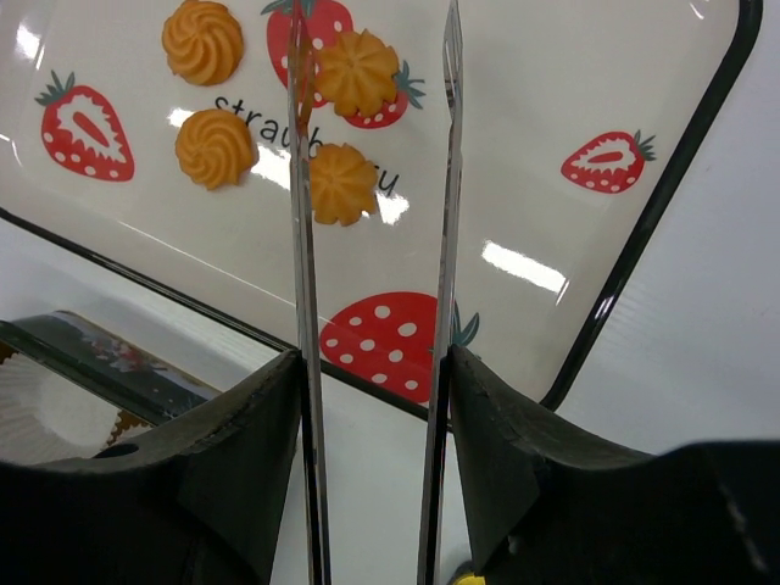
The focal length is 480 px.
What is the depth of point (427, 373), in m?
0.26
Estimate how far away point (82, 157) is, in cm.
26.5
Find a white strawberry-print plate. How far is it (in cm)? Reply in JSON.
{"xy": [594, 98], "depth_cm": 23.5}
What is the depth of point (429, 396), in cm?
24.6
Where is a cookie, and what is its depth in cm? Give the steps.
Location: (201, 35)
Endpoints: (162, 42), (243, 42)
Apparent span = 243 - 162 = 81 px
Physical span ~ 4.2 cm
Depth = focal length * physical span / apparent span = 480 * 4.2 / 81 = 24.9 cm
